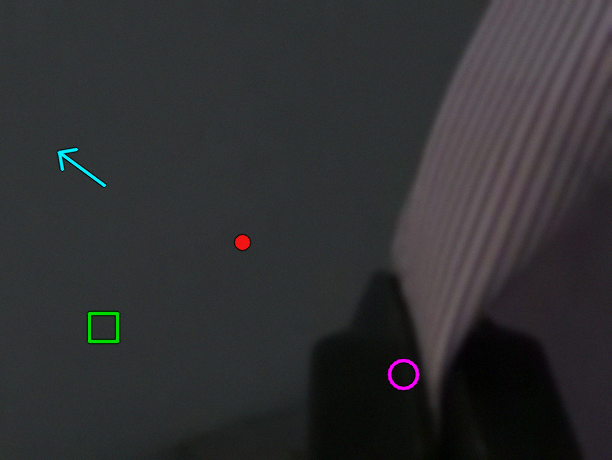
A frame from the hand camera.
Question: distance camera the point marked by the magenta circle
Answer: About 11.4 centimeters.

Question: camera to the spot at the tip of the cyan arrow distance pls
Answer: About 44.7 centimeters.

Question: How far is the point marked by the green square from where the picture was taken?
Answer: About 50.5 centimeters.

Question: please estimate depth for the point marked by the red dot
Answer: About 47.9 centimeters.

